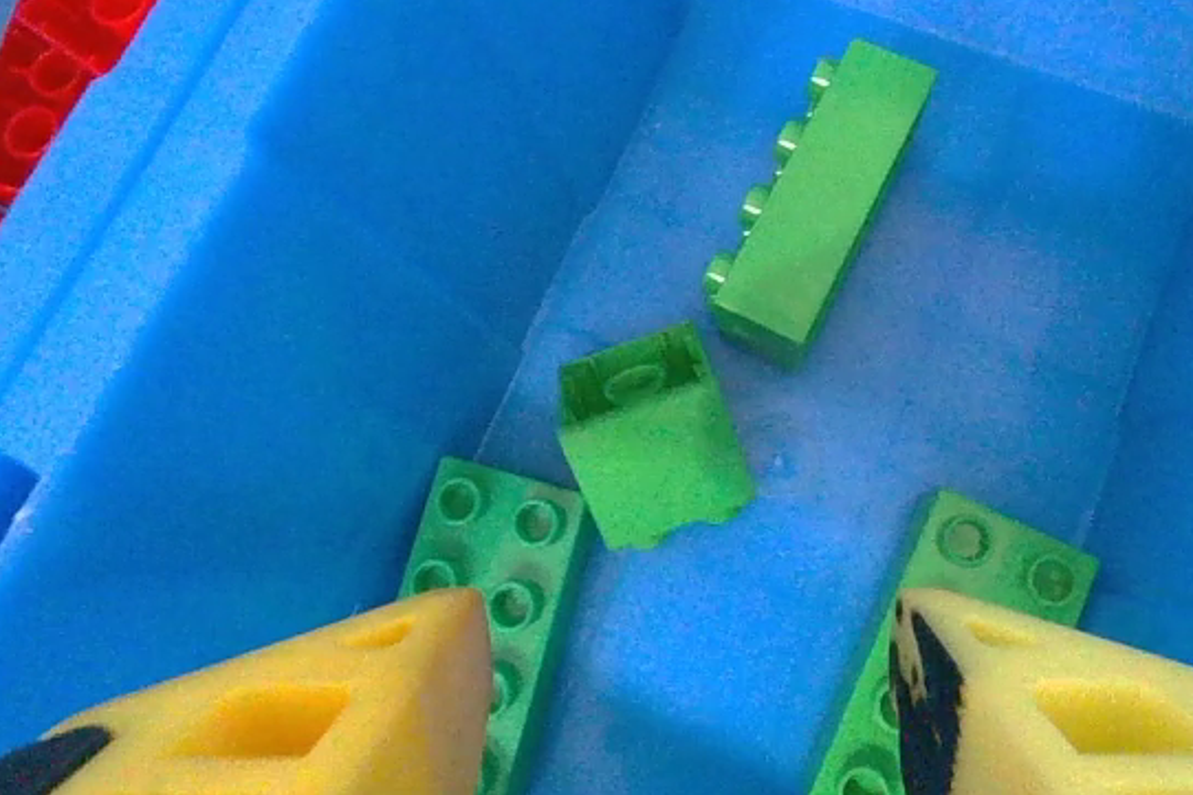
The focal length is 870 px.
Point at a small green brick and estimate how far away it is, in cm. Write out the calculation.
Position in the image: (648, 439)
Opposite edges: (615, 347), (680, 527)
Apparent span = √((680 − 615)² + (527 − 347)²) = 191 px
Actual span ≈ 3.8 cm
Depth = focal length × actual span / apparent span = 870 × 3.8 / 191 = 17.3 cm
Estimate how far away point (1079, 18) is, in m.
0.17
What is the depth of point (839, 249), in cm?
16.6
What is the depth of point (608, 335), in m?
0.20
